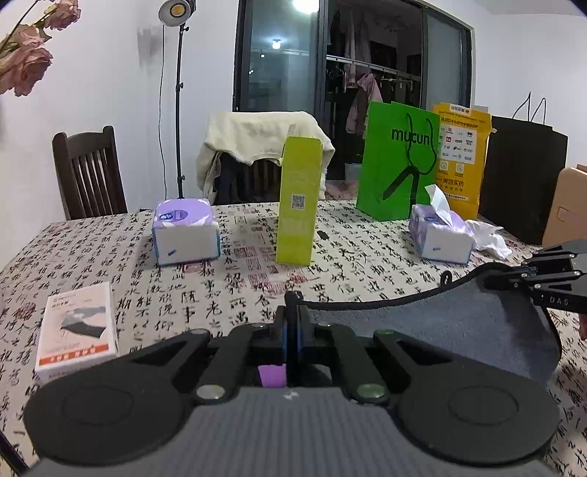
**So how far away from us is pixel (x=132, y=73) in this picture? In inches, please. A rough figure will do. Answer in JSON.**
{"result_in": 42}

**How far off is pixel (x=291, y=68) from the table @ (x=91, y=257)? In inches, please. A rough figure will do. Answer in JSON.**
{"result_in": 78}

**What's the distance between pixel (x=299, y=248) and pixel (x=206, y=380)? In inches, please. A rough figure will do. Answer in JSON.**
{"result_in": 13}

